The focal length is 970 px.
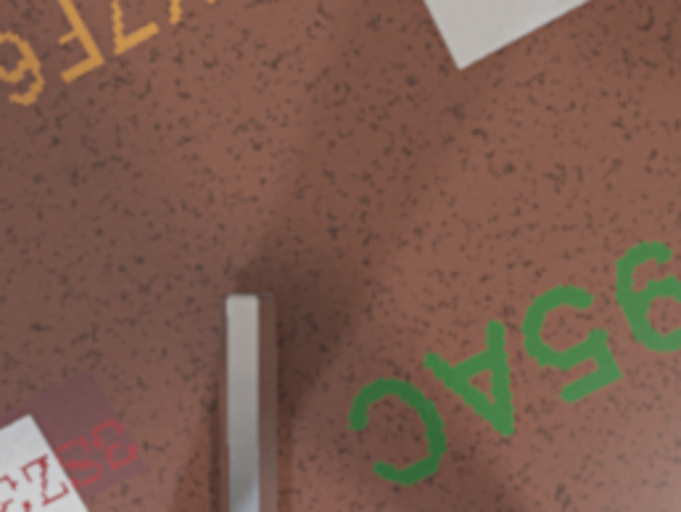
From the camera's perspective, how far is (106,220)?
6.29 inches

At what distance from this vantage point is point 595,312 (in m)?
0.152

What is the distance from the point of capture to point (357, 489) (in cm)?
15.7

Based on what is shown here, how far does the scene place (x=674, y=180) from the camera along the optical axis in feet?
0.494

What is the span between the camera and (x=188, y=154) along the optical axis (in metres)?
0.158

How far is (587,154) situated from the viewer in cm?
15.2
